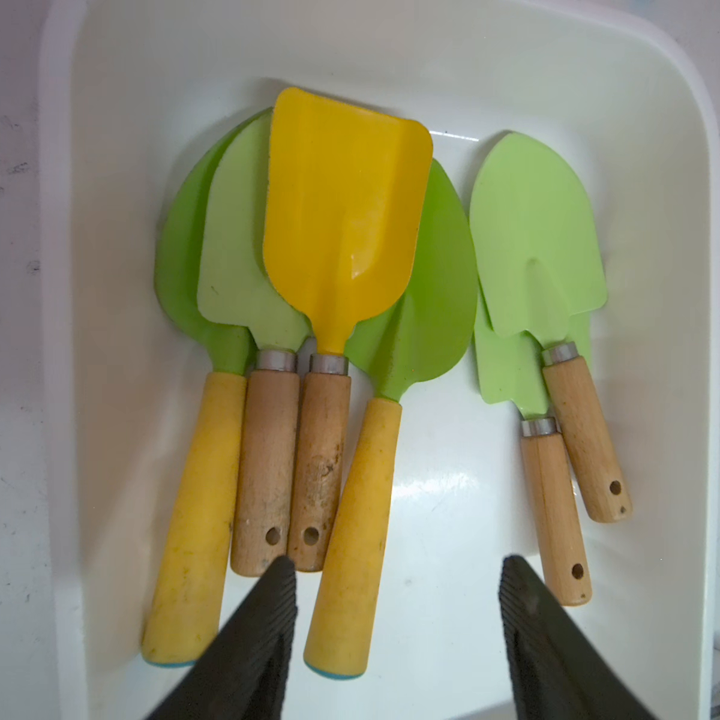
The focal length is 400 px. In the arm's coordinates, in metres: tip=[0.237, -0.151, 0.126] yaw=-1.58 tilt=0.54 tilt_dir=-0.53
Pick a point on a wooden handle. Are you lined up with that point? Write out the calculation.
Wooden handle: pixel (321, 462)
Spot straight below the gripper: (341, 477)
Offset right in the image ≈ -0.009 m
Offset up in the image ≈ 0.006 m
Image right, in the arm's axes = (cos(yaw), sin(yaw)) = (cos(-1.58), sin(-1.58)) = (-0.009, -1.000)
Image up, in the arm's axes = (-sin(yaw), cos(yaw)) = (1.000, -0.009)
Move = offset right × image right + offset up × image up = -0.009 × (-0.009, -1.000) + 0.006 × (1.000, -0.009) = (0.006, 0.009) m
Goal = tip + move = (0.237, -0.151) + (0.006, 0.009) = (0.243, -0.142) m
Distance to move = √(0.006² + 0.009²) = 0.011 m
Lined up (within 0.02 m)? 0.011 < 0.02, so yes
